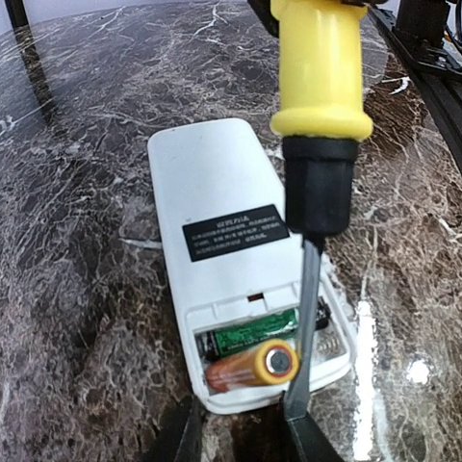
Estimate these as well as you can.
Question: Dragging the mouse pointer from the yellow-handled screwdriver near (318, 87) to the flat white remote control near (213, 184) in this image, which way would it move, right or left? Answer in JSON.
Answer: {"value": "left"}

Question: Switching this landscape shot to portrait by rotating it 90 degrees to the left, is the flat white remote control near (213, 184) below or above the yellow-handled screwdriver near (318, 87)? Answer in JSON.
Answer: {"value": "below"}

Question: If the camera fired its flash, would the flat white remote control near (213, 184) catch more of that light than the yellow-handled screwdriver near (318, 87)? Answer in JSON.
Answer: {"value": "no"}

